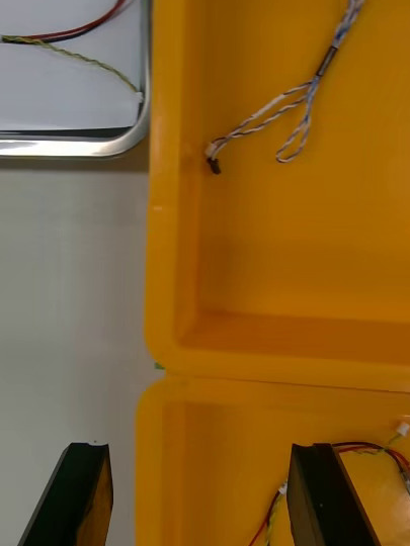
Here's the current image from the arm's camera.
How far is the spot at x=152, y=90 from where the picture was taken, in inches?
7.9 inches

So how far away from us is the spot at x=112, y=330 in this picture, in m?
0.290 meters

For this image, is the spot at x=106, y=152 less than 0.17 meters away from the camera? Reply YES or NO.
NO

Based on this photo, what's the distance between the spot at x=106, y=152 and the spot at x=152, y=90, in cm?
7.4 centimeters

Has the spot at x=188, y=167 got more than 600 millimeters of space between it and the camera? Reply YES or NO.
NO

